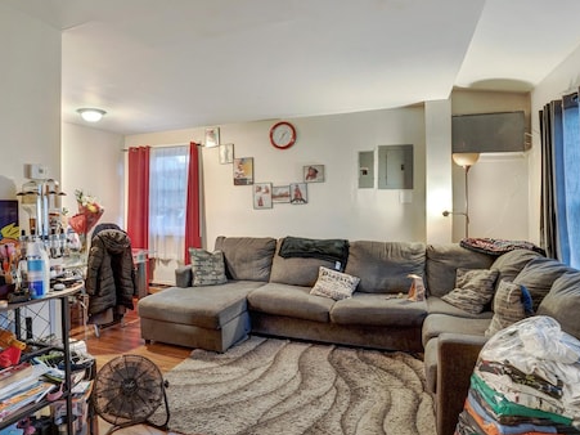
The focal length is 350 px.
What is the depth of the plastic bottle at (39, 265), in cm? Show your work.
Edge pixels: (36, 238), (39, 298)
Actual span ≈ 26.6 cm
Span in pixels = √((39 - 36)² + (298 - 238)²) = 60 px
Distance = focal length · actual span / span in pixels = 350 · 26.6 / 60 = 155.2 cm
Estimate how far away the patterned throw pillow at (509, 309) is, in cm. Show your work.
Edge pixels: (526, 287), (487, 338)
Actual span ≈ 35.7 cm
Span in pixels = √((526 - 487)² + (338 - 287)²) = 64 px
Distance = focal length · actual span / span in pixels = 350 · 35.7 / 64 = 195.2 cm
